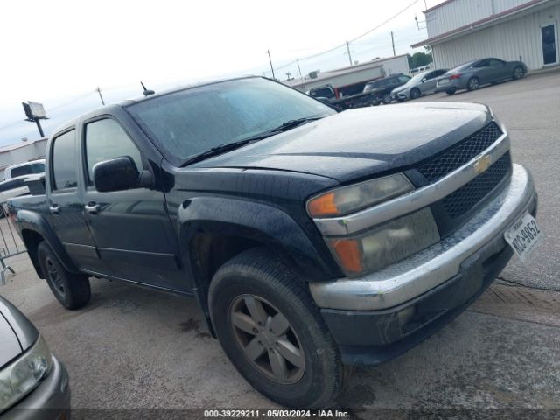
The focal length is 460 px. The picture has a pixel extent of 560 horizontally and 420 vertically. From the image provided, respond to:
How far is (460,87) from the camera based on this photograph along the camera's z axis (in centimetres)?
2050

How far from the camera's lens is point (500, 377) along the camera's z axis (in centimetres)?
241

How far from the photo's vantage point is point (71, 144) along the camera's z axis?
3949 millimetres

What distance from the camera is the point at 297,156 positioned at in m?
2.36

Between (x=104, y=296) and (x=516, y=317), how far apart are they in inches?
163

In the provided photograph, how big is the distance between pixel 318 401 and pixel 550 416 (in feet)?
3.44

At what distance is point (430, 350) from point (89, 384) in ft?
7.75

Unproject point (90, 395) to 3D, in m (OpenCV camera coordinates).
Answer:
(-1.30, 1.27, 3.17)

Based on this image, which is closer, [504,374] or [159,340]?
[504,374]

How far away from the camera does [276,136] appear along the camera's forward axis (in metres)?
2.98

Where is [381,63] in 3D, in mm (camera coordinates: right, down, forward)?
(7986, -11482, 36312)

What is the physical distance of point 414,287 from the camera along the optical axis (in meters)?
1.94

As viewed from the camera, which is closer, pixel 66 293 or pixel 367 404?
pixel 367 404

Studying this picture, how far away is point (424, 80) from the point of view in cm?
2345

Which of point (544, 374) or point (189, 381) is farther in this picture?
point (189, 381)

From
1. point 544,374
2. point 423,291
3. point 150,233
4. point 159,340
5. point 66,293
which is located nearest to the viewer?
point 423,291

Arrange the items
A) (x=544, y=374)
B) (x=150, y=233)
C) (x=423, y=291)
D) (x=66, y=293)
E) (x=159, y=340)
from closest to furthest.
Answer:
(x=423, y=291)
(x=544, y=374)
(x=150, y=233)
(x=159, y=340)
(x=66, y=293)

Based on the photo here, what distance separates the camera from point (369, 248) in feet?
6.52

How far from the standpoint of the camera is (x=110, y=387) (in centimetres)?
321

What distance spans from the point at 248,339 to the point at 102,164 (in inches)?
51.2

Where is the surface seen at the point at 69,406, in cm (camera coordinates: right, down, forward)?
(-112, 105, 247)

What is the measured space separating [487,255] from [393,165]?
651 millimetres

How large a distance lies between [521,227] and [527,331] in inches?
27.0
